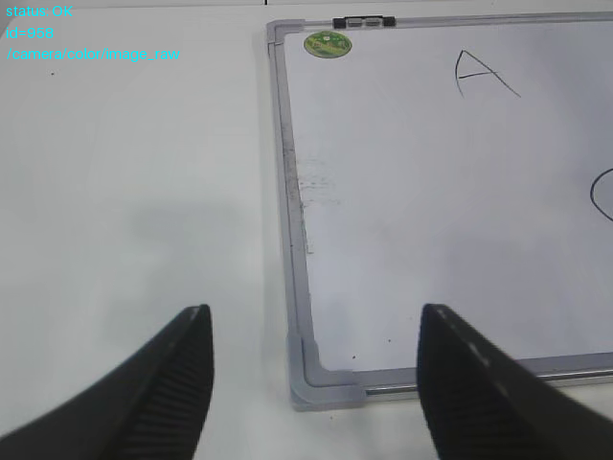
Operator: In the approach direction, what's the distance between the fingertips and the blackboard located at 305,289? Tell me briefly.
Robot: 20.2 centimetres or so.
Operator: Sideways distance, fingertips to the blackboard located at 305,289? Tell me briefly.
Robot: Probably 0.5 centimetres left.
